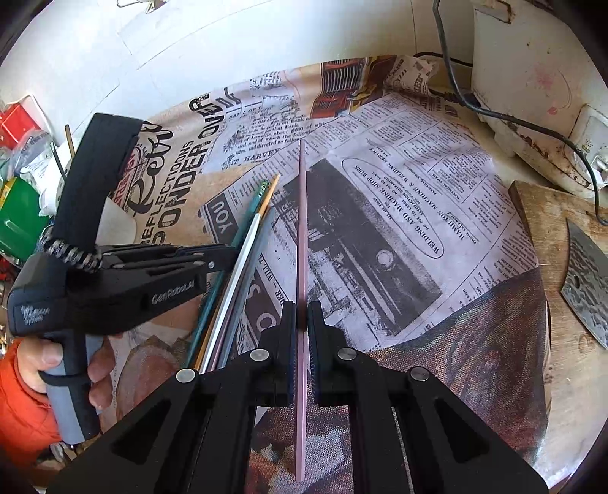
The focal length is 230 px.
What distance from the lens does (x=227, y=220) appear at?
236 millimetres

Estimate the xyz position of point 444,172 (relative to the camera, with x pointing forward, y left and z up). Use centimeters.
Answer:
(18.7, -14.4, 7.6)

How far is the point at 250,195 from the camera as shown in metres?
0.241

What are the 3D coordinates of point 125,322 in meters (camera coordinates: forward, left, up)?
(0.076, 0.073, -0.030)

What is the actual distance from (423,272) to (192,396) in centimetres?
16.6

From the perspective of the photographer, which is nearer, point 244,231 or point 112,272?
point 112,272

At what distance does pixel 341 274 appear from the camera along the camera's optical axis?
17.7cm

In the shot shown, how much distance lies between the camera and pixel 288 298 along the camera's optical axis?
0.180 metres

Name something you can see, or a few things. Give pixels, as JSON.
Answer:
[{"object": "white appliance", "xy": [532, 76]}, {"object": "wooden board", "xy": [551, 243]}, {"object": "pink chopstick", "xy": [302, 228]}, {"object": "cleaver", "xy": [589, 281]}]

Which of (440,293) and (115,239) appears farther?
(115,239)

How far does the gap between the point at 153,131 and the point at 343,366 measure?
502mm

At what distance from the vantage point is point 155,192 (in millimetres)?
311

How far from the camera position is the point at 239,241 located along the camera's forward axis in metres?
0.211

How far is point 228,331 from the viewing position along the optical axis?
0.176m

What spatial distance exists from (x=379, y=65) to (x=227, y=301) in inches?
14.19

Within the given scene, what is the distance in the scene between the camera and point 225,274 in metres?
0.198

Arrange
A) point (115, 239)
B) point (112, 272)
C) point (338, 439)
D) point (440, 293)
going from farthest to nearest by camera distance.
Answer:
1. point (115, 239)
2. point (440, 293)
3. point (338, 439)
4. point (112, 272)

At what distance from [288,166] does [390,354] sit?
208 millimetres
